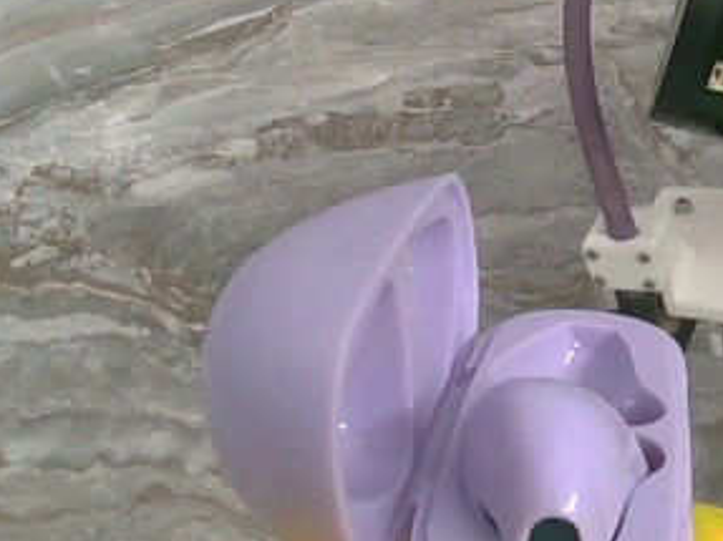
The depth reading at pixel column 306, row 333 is 6.9 cm.
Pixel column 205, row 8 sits 50.8 cm from the camera.
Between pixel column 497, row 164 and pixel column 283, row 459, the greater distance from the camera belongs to pixel column 497, row 164.
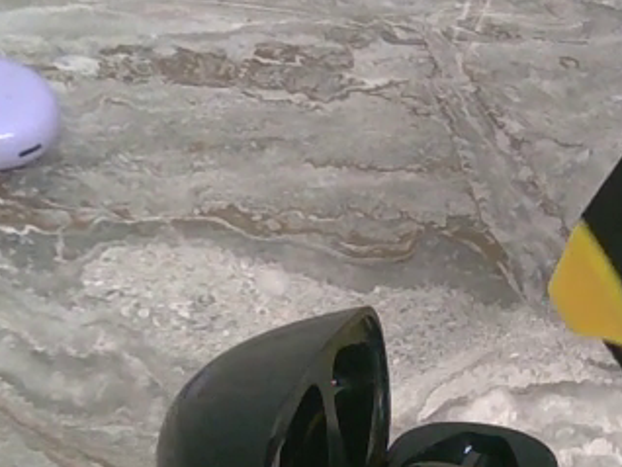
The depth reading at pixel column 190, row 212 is 30.4 cm.
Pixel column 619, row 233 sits 16.9 cm from the camera.
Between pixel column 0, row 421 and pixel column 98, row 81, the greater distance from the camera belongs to pixel column 98, row 81.
